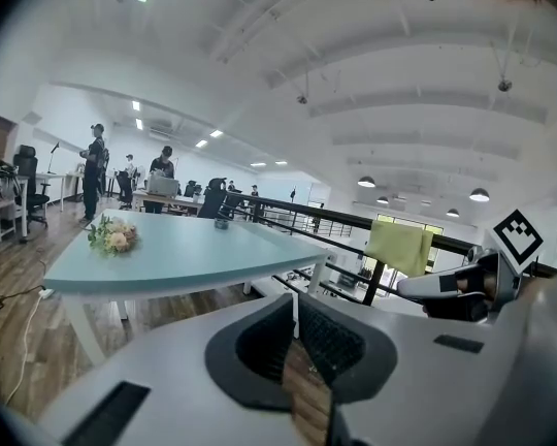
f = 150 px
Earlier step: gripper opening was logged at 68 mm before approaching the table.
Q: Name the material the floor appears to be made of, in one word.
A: Wood
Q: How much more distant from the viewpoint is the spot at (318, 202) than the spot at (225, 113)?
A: 2.94 meters
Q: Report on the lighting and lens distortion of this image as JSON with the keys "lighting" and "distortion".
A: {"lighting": "bright indoor lighting", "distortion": "strong wide-angle fisheye curvature"}
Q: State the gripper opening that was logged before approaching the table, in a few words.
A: 68 mm
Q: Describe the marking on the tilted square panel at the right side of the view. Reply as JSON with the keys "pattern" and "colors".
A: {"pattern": "blocky square fiducial-style marker", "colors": ["black", "white"]}
